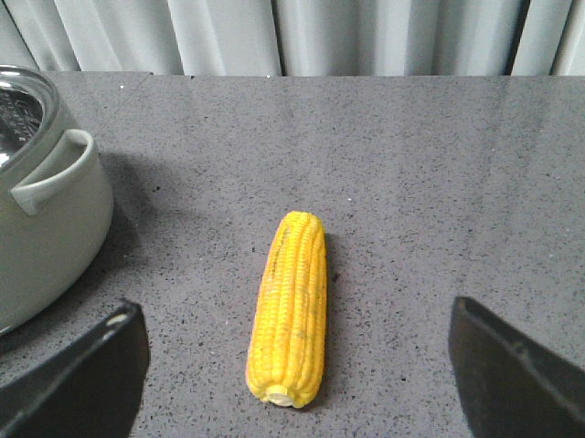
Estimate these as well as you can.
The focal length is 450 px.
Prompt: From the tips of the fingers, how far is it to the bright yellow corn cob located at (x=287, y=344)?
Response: The fingertips are 17.0 centimeters from the bright yellow corn cob located at (x=287, y=344).

